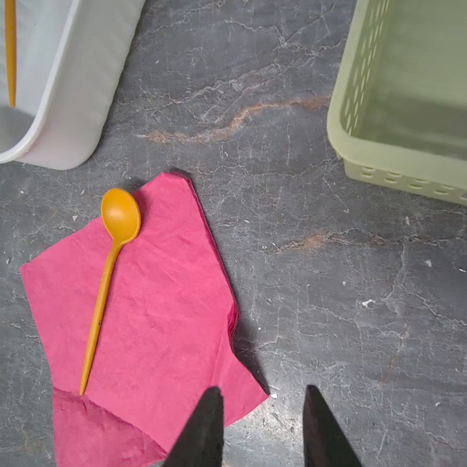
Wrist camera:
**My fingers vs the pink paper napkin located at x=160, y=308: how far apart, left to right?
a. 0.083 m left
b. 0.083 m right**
a. 0.083 m left

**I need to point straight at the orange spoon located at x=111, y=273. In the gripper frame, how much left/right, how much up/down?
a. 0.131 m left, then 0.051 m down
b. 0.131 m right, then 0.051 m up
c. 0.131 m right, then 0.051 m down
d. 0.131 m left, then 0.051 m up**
a. 0.131 m left, then 0.051 m down

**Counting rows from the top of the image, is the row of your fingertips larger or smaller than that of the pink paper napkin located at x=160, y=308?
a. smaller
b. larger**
b. larger

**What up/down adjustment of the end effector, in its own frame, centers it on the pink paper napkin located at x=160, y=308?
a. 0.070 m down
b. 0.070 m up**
a. 0.070 m down

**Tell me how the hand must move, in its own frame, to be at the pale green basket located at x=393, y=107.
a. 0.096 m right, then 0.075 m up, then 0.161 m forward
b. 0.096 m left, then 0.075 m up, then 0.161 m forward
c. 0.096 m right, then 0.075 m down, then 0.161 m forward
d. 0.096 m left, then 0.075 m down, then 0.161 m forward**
a. 0.096 m right, then 0.075 m up, then 0.161 m forward

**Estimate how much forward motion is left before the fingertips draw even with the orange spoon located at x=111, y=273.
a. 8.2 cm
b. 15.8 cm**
b. 15.8 cm

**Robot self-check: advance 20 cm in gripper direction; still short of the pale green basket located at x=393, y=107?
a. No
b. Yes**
a. No

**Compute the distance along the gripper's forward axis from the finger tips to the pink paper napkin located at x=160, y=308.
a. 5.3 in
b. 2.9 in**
a. 5.3 in

